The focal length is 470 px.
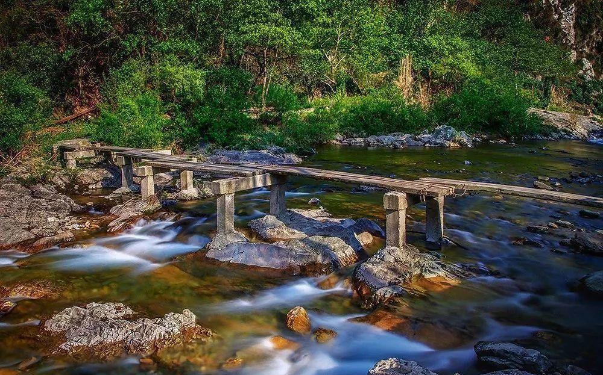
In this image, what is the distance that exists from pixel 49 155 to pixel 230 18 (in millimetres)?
9155

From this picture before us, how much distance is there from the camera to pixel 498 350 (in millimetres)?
4293

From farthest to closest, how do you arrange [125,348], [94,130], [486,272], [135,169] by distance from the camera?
1. [94,130]
2. [135,169]
3. [486,272]
4. [125,348]

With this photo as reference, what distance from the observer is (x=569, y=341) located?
190 inches

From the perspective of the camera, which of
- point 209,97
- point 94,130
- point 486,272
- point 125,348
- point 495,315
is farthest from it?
point 209,97

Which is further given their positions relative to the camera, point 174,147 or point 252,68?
point 252,68

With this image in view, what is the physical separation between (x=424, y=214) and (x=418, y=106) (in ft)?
47.4

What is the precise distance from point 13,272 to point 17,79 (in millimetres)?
8810

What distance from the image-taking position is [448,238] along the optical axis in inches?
309

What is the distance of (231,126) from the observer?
16312mm

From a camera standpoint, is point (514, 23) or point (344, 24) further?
point (514, 23)

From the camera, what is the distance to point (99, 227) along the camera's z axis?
846 cm

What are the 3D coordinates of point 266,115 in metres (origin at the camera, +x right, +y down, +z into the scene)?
(-1.48, -3.04, 19.59)

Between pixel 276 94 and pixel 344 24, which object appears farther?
pixel 344 24

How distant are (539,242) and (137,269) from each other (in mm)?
6391

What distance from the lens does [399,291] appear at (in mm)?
5566

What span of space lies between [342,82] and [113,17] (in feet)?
38.7

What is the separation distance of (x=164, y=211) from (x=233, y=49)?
42.0 ft

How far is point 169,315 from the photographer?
4902 millimetres

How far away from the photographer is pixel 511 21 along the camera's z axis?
3678 centimetres

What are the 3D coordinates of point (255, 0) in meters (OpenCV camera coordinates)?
(-1.82, -7.40, 18.39)

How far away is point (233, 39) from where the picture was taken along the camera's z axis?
18.5 m

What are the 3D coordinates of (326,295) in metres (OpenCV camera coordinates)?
(0.32, 1.37, 5.90)
